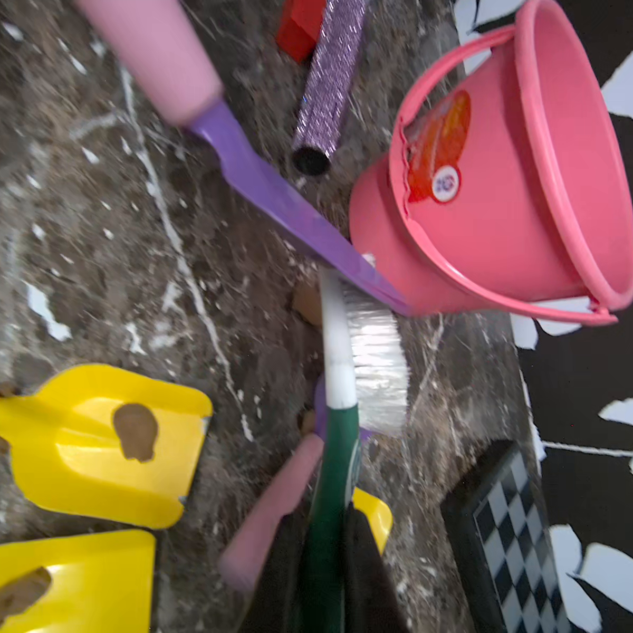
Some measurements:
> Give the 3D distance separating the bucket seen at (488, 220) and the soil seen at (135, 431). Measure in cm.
approx. 24.8 centimetres
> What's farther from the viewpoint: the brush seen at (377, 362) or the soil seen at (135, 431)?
the soil
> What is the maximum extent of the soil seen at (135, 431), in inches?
approx. 1.2 inches
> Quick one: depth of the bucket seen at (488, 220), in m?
approx. 0.235 metres
